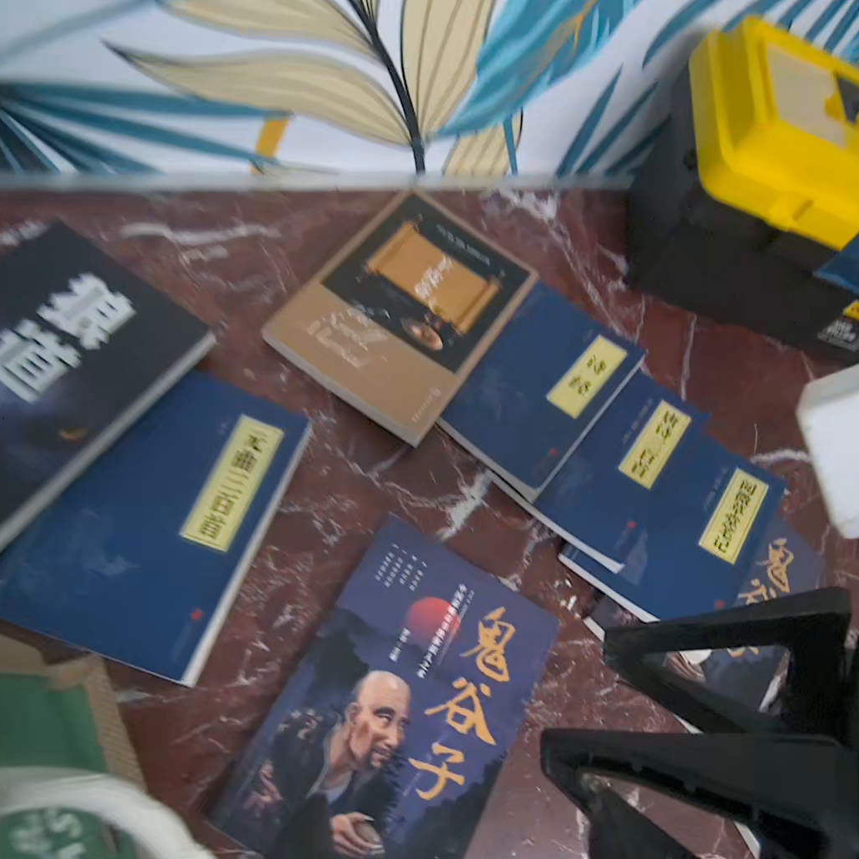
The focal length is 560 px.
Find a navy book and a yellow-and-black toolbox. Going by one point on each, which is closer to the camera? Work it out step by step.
Navy book: pixel (391, 722), depth ~ 36.3 cm
Yellow-and-black toolbox: pixel (836, 220), depth ~ 46.6 cm
Depths: 36.3 < 46.6
Closer to the camera: navy book
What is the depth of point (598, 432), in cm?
49.2
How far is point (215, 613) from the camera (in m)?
0.347
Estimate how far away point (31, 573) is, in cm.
33.3
